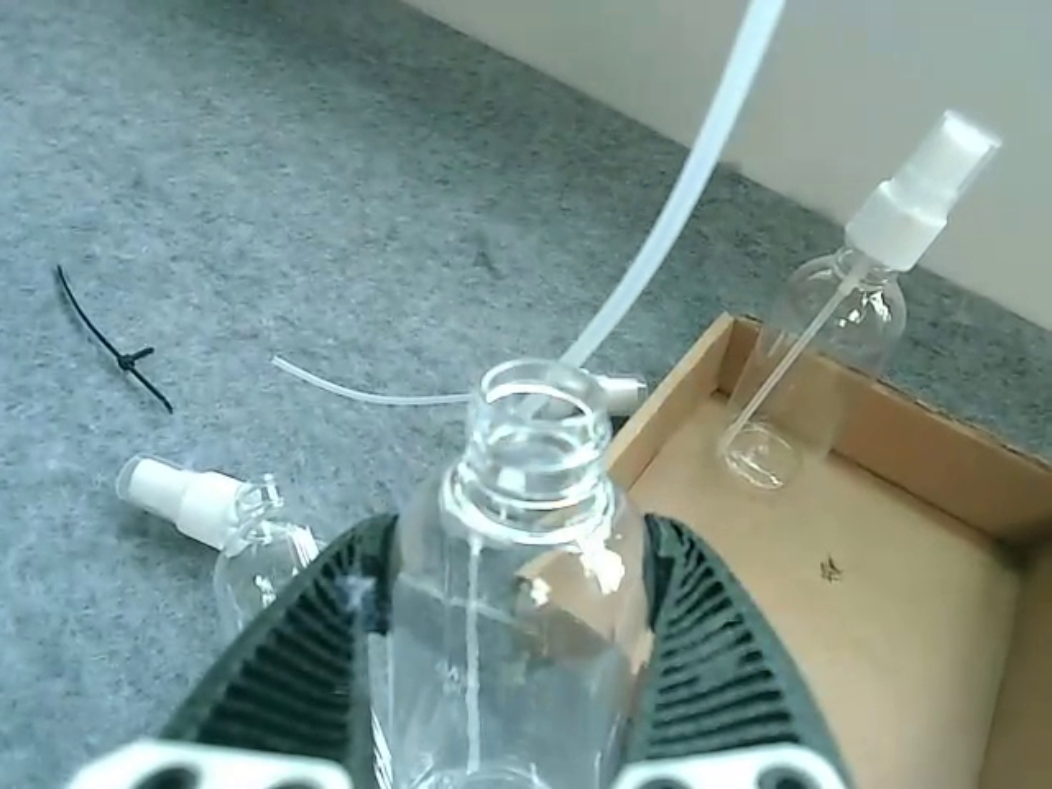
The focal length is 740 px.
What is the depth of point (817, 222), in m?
0.440
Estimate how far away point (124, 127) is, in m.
0.413
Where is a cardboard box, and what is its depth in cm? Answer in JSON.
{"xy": [896, 566], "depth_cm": 28.0}
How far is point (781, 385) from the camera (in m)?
0.262
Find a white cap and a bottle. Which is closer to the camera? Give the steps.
White cap: at (899, 221), depth: about 21.4 cm
Bottle: at (839, 313), depth: about 24.0 cm
Comparison: 21.4 < 24.0
Answer: white cap
